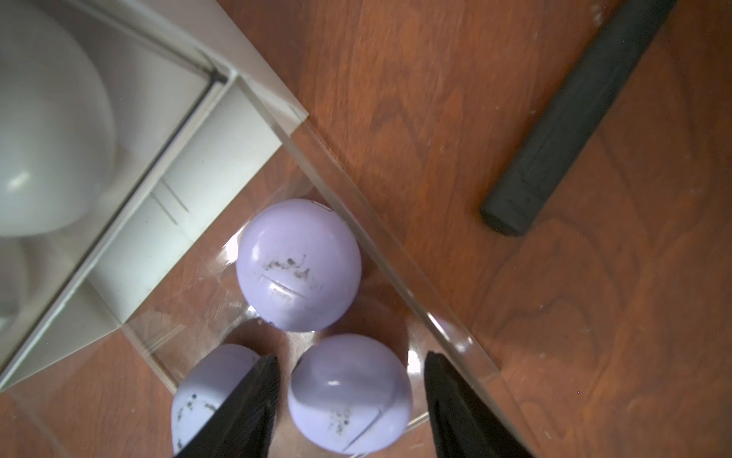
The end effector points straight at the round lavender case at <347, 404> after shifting 0.3 centimetres left and 0.5 centimetres down.
